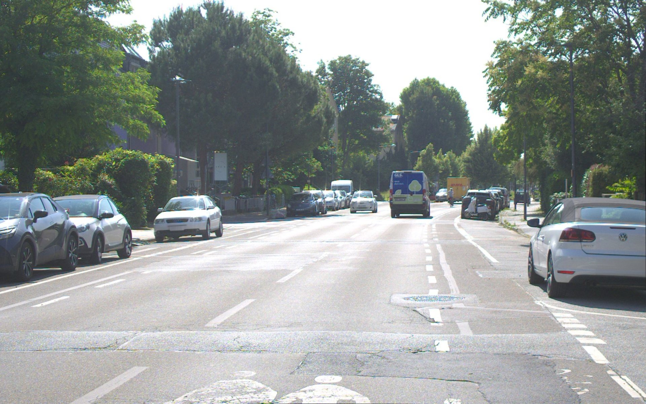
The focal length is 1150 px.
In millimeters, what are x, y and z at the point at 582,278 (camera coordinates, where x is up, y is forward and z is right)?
(-1064, 15297, 3478)

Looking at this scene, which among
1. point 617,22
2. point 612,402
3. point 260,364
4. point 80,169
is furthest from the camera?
point 80,169

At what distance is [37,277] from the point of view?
19.9 m

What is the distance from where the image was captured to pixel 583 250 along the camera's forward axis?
50.3 feet

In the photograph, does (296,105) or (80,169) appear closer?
(80,169)

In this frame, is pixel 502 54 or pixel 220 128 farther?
pixel 220 128

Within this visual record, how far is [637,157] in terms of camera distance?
100 feet

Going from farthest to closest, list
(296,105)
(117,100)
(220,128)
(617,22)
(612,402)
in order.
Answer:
(296,105) > (220,128) > (617,22) > (117,100) > (612,402)

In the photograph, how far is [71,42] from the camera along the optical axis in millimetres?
38146

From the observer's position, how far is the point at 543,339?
37.0 feet

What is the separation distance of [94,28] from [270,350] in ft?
92.7

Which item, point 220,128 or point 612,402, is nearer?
point 612,402

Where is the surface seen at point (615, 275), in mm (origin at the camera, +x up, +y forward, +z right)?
(-1012, 15194, 3882)

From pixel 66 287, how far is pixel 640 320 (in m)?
9.27

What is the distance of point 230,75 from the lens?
6592cm

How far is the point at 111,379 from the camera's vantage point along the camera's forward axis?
8950 mm

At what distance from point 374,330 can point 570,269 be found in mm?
4282

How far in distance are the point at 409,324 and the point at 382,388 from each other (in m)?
4.31

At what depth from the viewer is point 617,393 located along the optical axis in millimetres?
8432

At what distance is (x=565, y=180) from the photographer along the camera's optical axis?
63756 millimetres

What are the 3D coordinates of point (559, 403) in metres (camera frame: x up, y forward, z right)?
(-1.44, 8.16, 1.69)

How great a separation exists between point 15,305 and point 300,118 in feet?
188

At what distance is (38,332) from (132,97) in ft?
91.2
